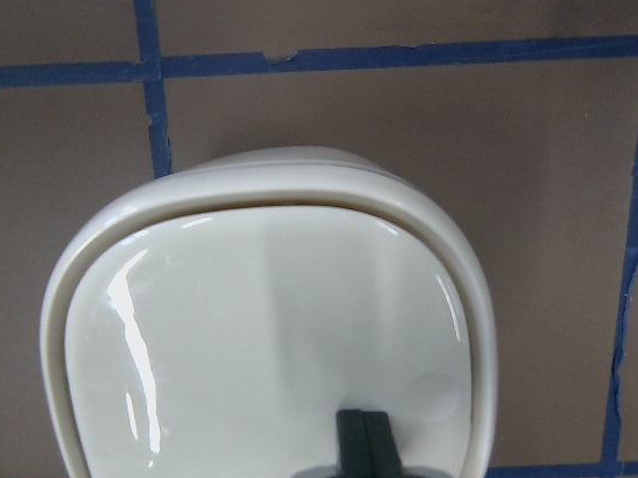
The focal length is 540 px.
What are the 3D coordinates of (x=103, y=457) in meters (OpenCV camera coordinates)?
(-0.065, 0.066, 0.162)

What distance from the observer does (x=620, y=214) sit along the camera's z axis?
0.277 meters

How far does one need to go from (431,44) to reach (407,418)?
0.178 meters

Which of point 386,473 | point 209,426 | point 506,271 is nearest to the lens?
point 386,473

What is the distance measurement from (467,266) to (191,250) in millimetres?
75

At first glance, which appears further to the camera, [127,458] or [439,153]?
[439,153]

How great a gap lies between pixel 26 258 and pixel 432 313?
230 mm

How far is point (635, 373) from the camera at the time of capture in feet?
0.985

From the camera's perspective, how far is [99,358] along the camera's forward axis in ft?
0.499

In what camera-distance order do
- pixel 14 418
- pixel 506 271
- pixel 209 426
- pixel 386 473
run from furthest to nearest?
pixel 14 418
pixel 506 271
pixel 209 426
pixel 386 473

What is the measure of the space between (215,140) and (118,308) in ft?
0.449

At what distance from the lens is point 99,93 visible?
26.0 cm

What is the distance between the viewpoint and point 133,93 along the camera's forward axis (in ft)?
0.853

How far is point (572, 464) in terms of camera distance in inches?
12.42

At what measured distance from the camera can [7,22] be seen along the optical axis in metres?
0.252

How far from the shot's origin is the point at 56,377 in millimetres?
157

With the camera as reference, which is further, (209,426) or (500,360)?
(500,360)

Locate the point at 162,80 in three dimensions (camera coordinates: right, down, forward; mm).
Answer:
(-75, -76, 259)

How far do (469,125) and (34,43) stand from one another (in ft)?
0.696

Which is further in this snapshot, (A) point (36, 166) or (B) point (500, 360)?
(B) point (500, 360)

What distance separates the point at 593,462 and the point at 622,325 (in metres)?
0.089

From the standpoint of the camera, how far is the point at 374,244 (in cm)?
14.2

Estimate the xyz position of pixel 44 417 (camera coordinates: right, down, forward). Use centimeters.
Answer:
(-15.8, 10.2, 30.7)
